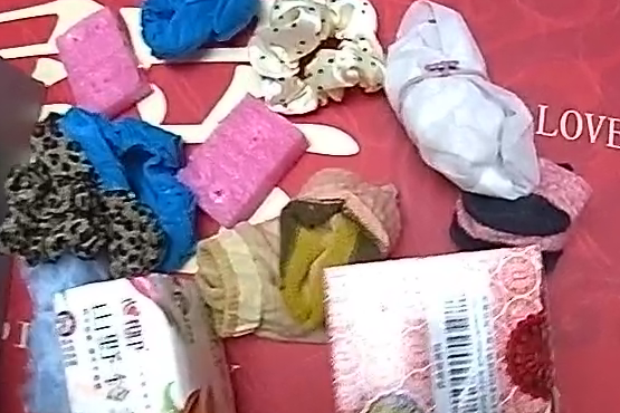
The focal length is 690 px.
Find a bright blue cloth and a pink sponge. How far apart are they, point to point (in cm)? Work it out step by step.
Bright blue cloth: pixel (201, 1), depth: about 37.3 cm
Pink sponge: pixel (251, 147), depth: about 38.3 cm
Difference across the image: about 9.4 cm
Depth difference = 38.3 - 37.3 = 1.0 cm
Total distance = sqrt(difference across the image^2 + depth difference^2) = sqrt(9.4^2 + 1.0^2) = 9.5 cm
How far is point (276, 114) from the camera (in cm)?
38.3
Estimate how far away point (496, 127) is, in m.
0.318
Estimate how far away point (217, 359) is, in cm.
35.7
